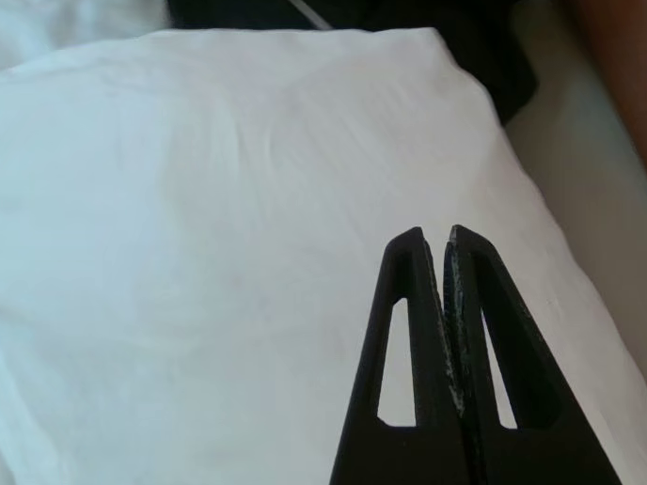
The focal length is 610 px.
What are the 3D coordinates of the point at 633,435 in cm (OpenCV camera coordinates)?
(15.8, 9.9, 28.7)

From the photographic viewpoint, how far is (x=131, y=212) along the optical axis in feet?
1.125

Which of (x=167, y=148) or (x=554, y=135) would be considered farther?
(x=554, y=135)

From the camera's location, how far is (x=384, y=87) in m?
0.365

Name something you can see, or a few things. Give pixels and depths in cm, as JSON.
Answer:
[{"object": "flat white pillow", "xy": [170, 258], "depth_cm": 31.1}]

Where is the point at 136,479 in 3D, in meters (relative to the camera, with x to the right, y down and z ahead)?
(-0.083, 0.108, 0.280)

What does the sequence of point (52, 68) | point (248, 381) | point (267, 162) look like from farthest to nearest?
point (52, 68), point (267, 162), point (248, 381)

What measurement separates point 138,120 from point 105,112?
2.6 centimetres

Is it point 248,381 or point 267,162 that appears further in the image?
point 267,162

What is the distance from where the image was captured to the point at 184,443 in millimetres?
261

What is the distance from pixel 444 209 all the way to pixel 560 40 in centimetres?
53.2

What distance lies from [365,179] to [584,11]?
1.593ft

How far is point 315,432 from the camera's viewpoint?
0.795 feet

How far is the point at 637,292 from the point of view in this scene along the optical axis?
59.3 centimetres

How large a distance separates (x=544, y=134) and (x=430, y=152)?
0.453 m

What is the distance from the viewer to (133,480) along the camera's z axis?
28.2cm

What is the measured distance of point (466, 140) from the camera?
358 millimetres

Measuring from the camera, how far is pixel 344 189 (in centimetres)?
30.4
